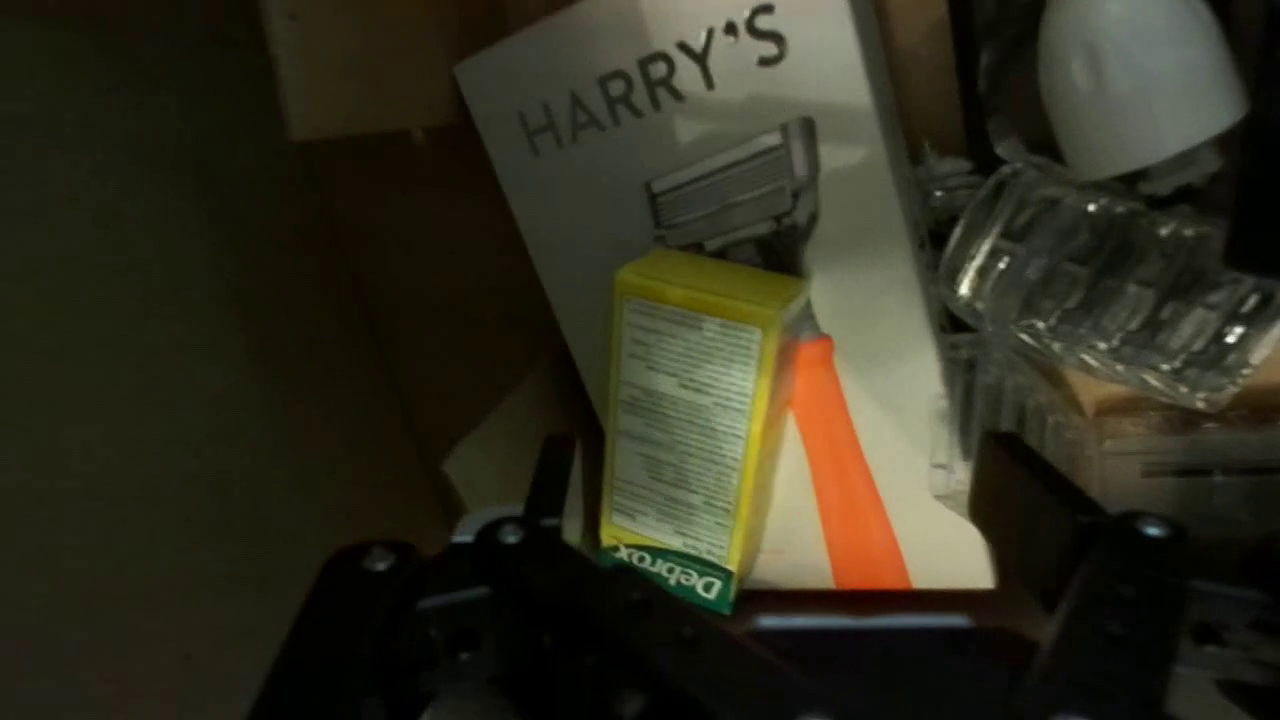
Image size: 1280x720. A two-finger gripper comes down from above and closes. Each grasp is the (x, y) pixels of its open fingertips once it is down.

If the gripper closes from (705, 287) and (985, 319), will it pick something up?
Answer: No

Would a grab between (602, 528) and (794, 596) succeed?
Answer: No

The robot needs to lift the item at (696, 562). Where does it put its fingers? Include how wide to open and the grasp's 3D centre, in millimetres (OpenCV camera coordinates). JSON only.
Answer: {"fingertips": [[599, 385], [819, 446]], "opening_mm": 71, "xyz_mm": [18, 15, 222]}

